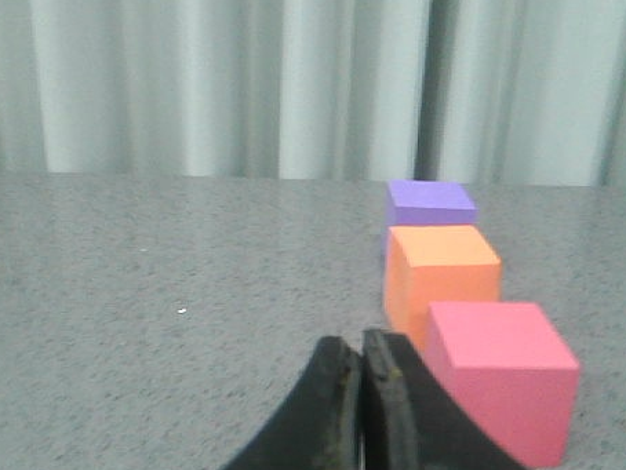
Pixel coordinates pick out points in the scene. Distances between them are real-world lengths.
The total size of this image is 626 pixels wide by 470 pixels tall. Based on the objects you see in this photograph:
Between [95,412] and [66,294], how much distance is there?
136 millimetres

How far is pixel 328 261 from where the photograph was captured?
1.774 ft

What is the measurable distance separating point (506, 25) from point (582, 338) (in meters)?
0.375

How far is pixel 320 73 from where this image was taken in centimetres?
68.1

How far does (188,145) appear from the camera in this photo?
0.705 meters

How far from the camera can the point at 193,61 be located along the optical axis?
0.664 meters

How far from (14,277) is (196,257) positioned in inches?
4.97

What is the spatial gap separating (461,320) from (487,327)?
1.4cm

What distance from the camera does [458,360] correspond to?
31.1 cm

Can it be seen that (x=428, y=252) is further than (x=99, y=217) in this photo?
No

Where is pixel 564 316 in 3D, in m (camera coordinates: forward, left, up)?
(0.472, -0.179, -0.058)

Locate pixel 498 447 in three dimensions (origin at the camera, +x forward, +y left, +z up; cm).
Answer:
(7.7, -2.1, -2.4)

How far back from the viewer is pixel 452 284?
40.7cm

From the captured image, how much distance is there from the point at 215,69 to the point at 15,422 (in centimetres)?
41.3

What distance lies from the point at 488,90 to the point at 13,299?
0.495 meters

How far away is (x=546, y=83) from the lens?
2.345 ft

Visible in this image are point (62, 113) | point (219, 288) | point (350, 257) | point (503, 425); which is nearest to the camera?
point (503, 425)

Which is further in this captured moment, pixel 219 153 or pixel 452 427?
pixel 219 153

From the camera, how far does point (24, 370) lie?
0.399 meters

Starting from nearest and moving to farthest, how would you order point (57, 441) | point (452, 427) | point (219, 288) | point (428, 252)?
point (452, 427), point (57, 441), point (428, 252), point (219, 288)

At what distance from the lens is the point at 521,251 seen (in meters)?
0.570

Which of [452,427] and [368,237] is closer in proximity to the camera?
[452,427]

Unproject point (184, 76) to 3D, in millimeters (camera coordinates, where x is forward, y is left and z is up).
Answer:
(676, 126, 156)
